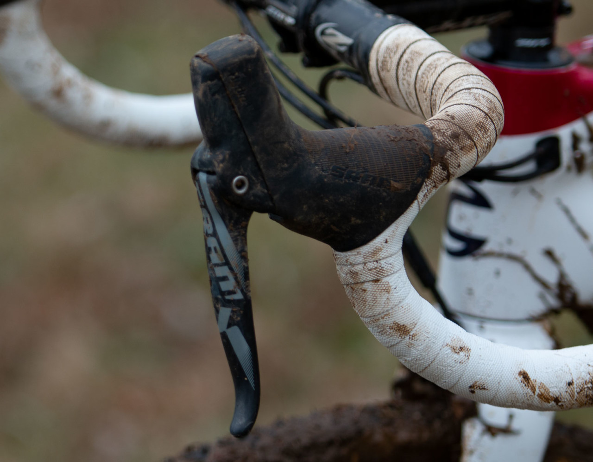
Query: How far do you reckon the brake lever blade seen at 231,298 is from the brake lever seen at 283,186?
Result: 57 mm.
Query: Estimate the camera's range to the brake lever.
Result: 437 mm.
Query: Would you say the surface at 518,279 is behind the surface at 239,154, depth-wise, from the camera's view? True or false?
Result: True.
